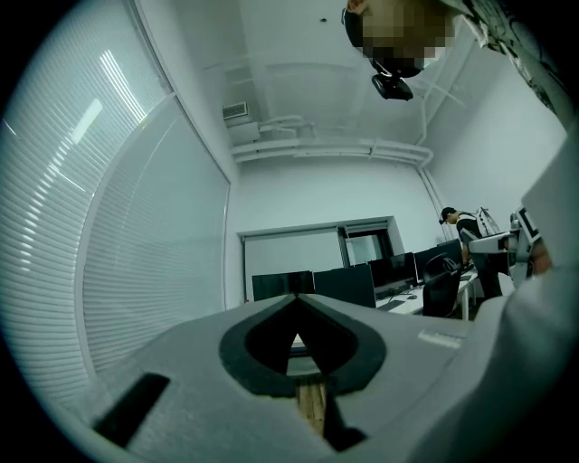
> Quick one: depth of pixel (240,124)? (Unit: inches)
57.4 inches
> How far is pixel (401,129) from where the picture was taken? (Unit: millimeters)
1836 millimeters
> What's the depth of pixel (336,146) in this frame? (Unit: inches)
68.1 inches
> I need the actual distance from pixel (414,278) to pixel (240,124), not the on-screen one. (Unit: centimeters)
286.8 centimeters
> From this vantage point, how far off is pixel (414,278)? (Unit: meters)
1.219 meters
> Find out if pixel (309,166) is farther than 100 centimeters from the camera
yes
